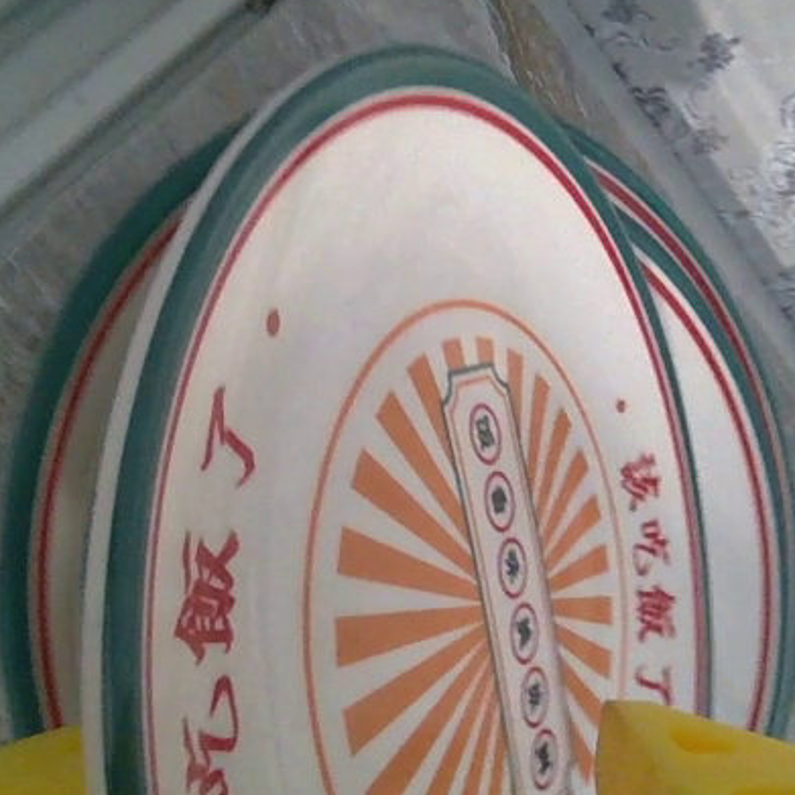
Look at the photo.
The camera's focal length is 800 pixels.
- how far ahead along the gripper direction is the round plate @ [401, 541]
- 51 millimeters
